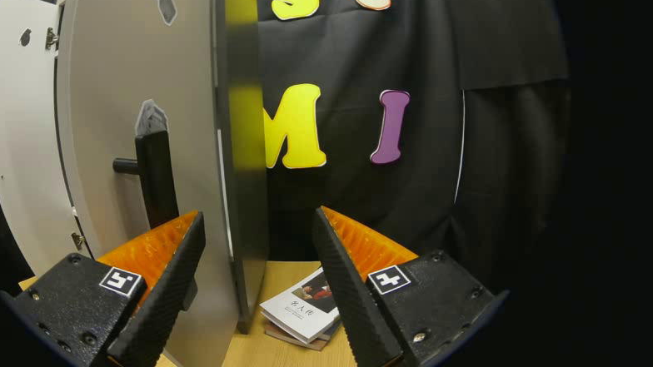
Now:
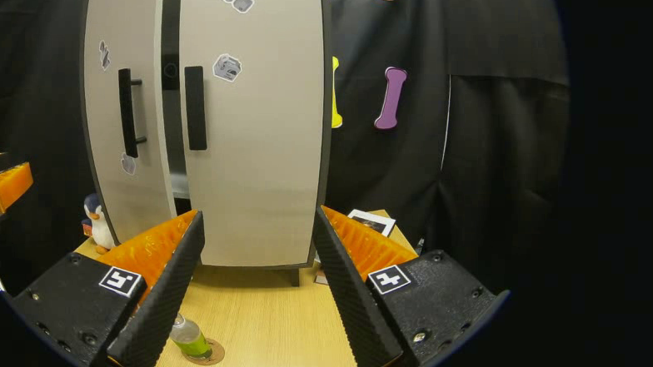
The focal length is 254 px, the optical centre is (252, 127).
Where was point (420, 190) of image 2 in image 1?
[429, 228]
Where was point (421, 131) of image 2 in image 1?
[430, 161]
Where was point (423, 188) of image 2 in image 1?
[433, 225]
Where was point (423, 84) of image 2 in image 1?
[430, 106]
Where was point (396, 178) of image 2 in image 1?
[401, 217]
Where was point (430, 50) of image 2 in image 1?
[436, 63]
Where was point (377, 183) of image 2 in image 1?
[378, 223]
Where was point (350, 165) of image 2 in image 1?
[341, 206]
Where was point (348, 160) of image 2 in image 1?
[338, 201]
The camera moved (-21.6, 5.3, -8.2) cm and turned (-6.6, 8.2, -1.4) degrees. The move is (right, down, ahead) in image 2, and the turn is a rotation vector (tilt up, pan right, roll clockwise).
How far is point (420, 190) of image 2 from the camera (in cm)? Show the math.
In image 1: (429, 228)
Lens distortion: too large to triangulate
Depth by eye ≈ 102.6 cm
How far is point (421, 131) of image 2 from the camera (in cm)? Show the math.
In image 1: (430, 161)
Lens distortion: too large to triangulate
Depth by eye ≈ 98.2 cm
